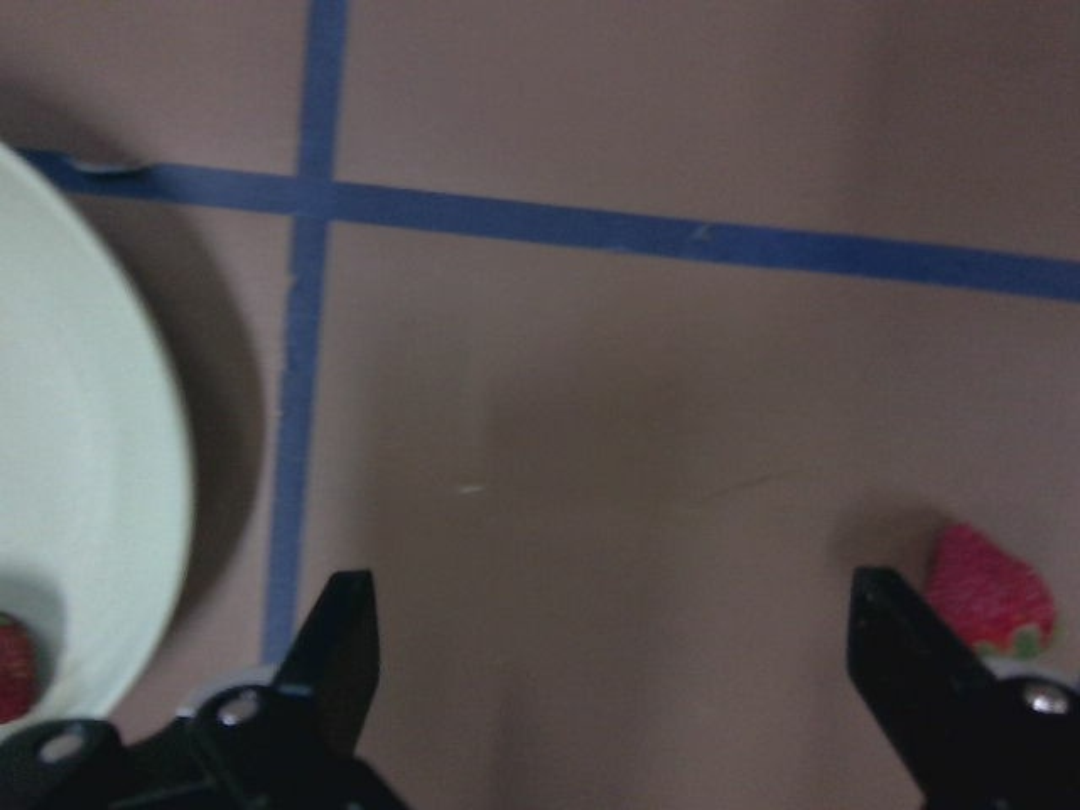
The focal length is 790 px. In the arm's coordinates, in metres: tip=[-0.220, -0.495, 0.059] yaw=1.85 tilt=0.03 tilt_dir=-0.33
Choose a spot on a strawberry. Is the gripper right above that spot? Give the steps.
Strawberry: pixel (17, 648)
Where the gripper would land: (603, 492)
Error right in the image ≈ -0.162 m
Error up in the image ≈ -0.038 m
Image right, in the arm's axes = (cos(yaw), sin(yaw)) = (cos(1.85), sin(1.85)) = (-0.276, 0.961)
Image up, in the arm's axes = (-sin(yaw), cos(yaw)) = (-0.961, -0.276)
Move = error right · image right + error up · image up = -0.162 · (-0.276, 0.961) + (-0.038) · (-0.961, -0.276) = (0.081, -0.145) m
New position = tip + move = (-0.220, -0.495) + (0.081, -0.145) = (-0.139, -0.640) m
Distance to move = √(0.081² + (-0.145)²) = 0.166 m
Lined up (within 0.02 m)? 0.166 ≥ 0.02, so no
